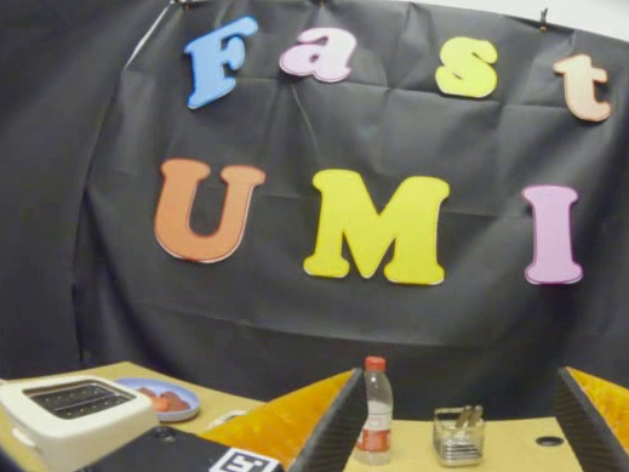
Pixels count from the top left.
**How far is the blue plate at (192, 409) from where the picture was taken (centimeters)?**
Around 69 cm

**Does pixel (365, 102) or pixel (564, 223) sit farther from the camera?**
Pixel (365, 102)

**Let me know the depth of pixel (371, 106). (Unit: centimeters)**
Around 105 cm

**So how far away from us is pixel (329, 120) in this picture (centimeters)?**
Around 106 cm

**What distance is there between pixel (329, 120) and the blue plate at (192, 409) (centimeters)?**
Around 89 cm

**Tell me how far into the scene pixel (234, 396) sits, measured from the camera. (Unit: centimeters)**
Around 95 cm

